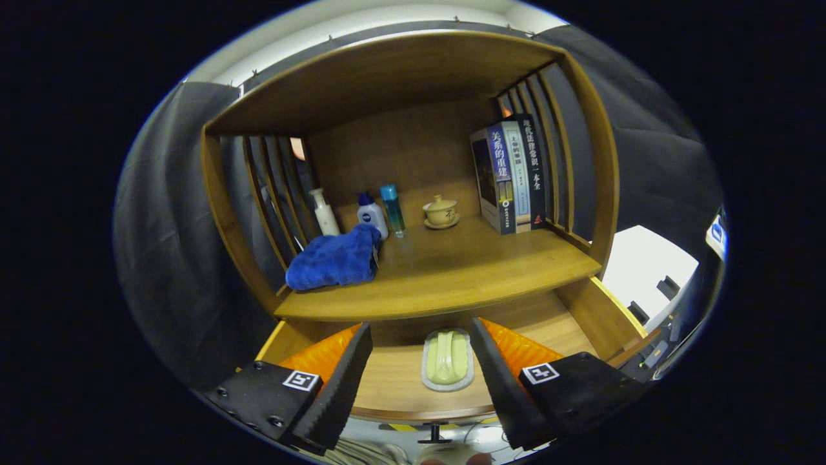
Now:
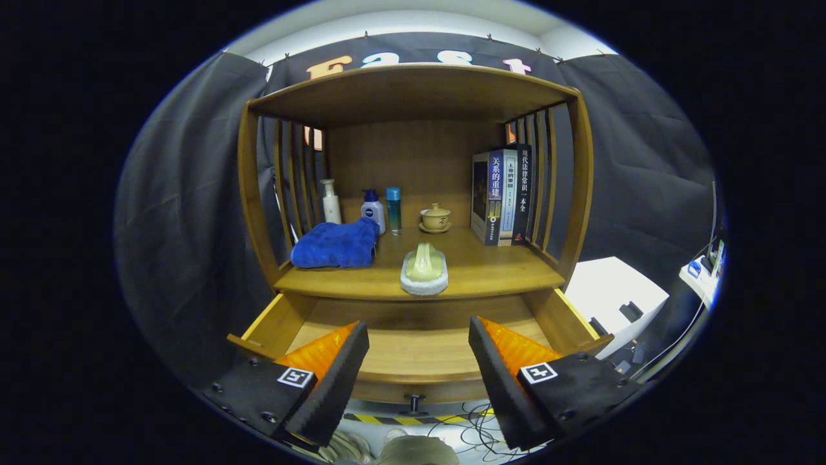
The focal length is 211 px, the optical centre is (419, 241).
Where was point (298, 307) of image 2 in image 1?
[305, 333]
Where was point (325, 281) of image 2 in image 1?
[326, 303]
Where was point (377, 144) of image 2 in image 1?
[362, 142]
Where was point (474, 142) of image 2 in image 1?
[468, 121]
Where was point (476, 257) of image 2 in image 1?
[493, 251]
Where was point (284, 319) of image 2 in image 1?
[292, 345]
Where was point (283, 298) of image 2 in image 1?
[286, 326]
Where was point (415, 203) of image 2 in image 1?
[416, 198]
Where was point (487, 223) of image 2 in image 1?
[500, 209]
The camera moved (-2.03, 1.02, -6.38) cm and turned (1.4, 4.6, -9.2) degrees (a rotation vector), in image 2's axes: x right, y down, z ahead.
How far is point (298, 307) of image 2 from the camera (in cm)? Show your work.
Match in image 1: (305, 333)
Lens distortion: too large to triangulate
Depth by eye ≈ 37.7 cm
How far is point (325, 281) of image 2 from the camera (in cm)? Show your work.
Match in image 1: (326, 303)
Lens distortion: too large to triangulate
Depth by eye ≈ 35.2 cm
